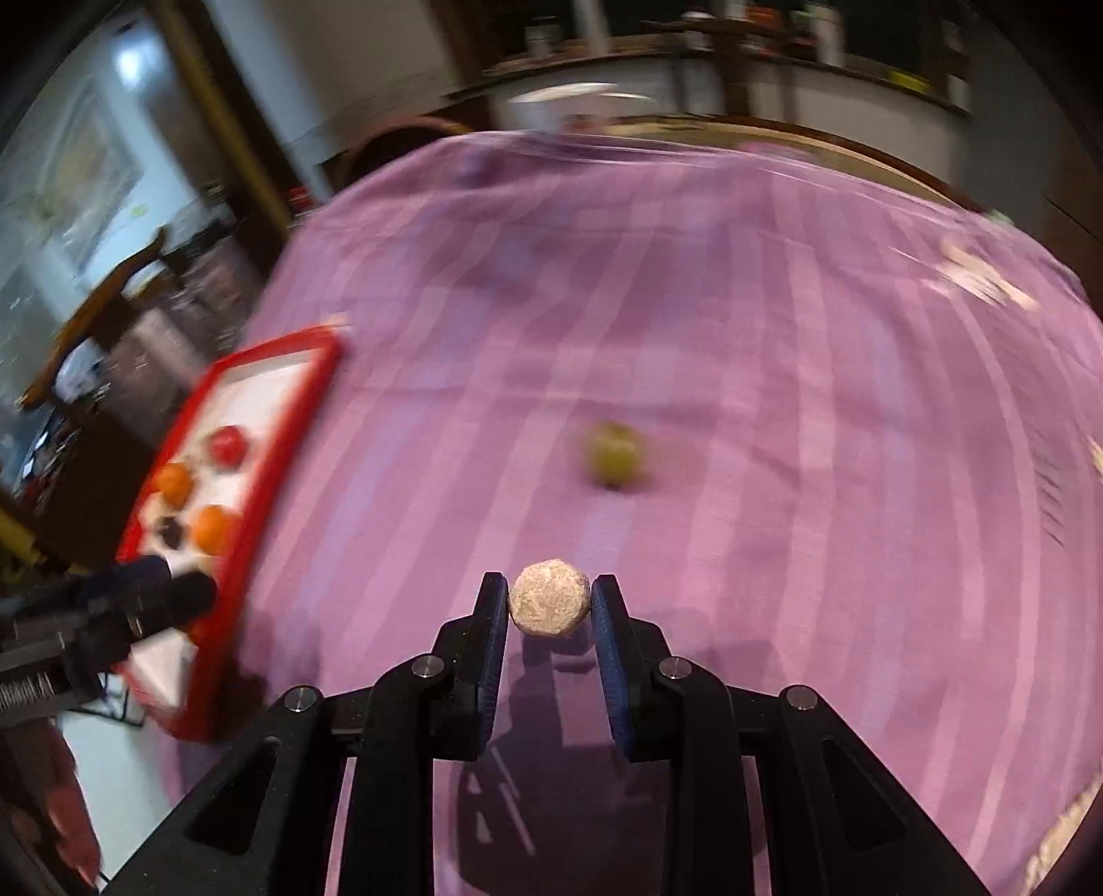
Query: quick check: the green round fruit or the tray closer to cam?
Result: green round fruit
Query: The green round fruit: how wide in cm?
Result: 2.4
